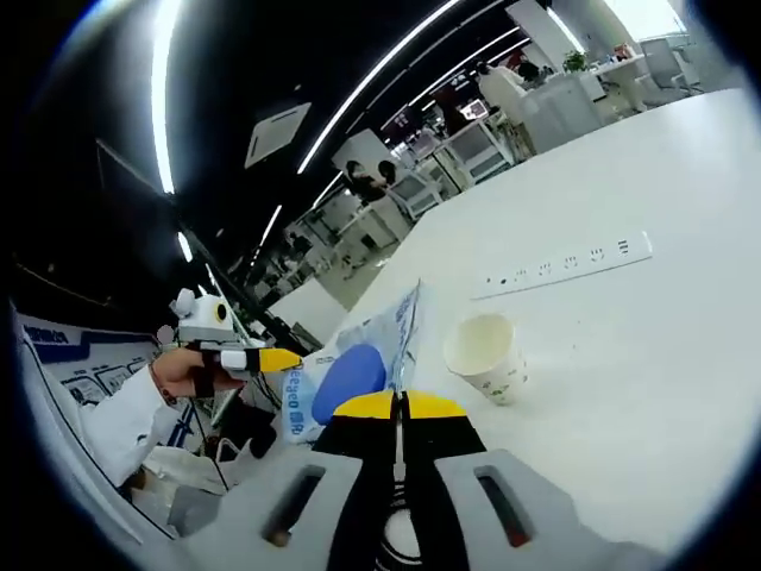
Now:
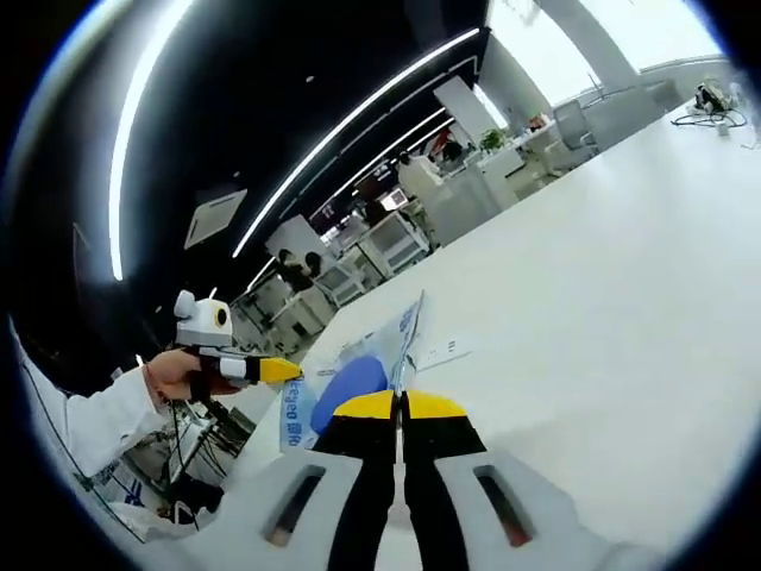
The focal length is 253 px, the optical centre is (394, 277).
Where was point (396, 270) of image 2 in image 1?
[479, 181]
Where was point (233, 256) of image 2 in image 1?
[298, 172]
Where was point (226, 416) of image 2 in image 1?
[287, 335]
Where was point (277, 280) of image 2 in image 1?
[344, 195]
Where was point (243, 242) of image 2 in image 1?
[308, 157]
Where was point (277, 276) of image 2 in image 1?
[345, 191]
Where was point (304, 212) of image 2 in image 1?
[373, 125]
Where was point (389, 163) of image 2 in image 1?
[466, 74]
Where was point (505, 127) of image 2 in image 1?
[584, 55]
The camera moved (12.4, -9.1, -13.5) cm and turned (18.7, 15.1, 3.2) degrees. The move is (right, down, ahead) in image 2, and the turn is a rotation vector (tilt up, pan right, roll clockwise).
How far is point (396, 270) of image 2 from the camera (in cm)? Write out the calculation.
In image 1: (479, 181)
Lens distortion: too large to triangulate
Depth: about 275.6 cm
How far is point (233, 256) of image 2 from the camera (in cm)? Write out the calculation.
In image 1: (298, 172)
Lens distortion: too large to triangulate
Depth: about 473.2 cm
